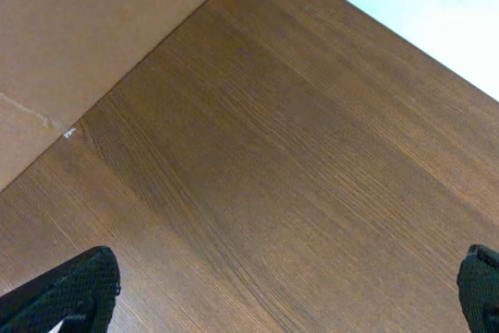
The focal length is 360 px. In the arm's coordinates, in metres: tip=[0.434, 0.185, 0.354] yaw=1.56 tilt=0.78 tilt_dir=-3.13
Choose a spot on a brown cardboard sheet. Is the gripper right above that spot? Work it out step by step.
Brown cardboard sheet: pixel (62, 7)
Spot straight below the gripper: (301, 258)
Gap right in the picture ≈ -0.266 m
Gap up in the picture ≈ 0.263 m
Picture right, in the arm's axes = (cos(yaw), sin(yaw)) = (cos(1.56), sin(1.56)) = (0.011, 1.000)
Picture up, in the arm's axes = (-sin(yaw), cos(yaw)) = (-1.000, 0.011)
Move = gap right · picture right + gap up · picture up = -0.266 · (0.011, 1.000) + 0.263 · (-1.000, 0.011) = (-0.266, -0.263) m
New position = tip + move = (0.434, 0.185) + (-0.266, -0.263) = (0.168, -0.078) m
Distance to move = √((-0.266)² + (-0.263)²) = 0.374 m
Lined up (within 0.02 m)? 0.374 ≥ 0.02, so no
